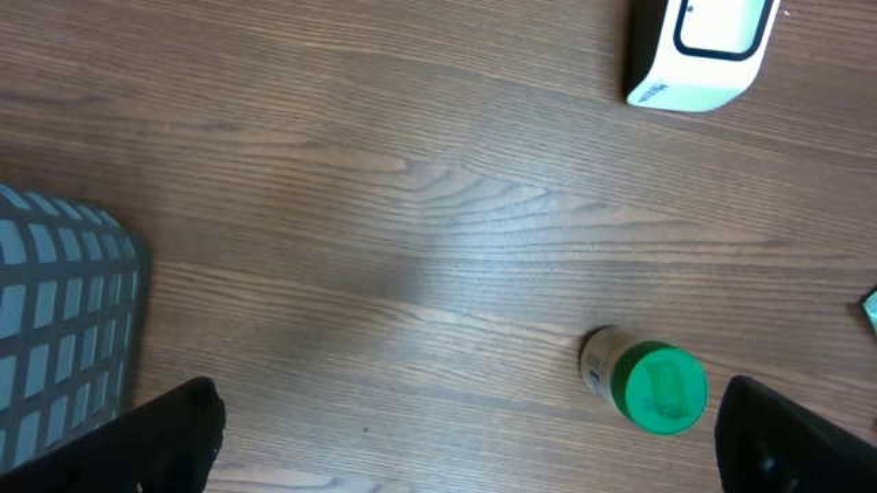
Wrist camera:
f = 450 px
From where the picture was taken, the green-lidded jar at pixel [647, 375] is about 13 in away.
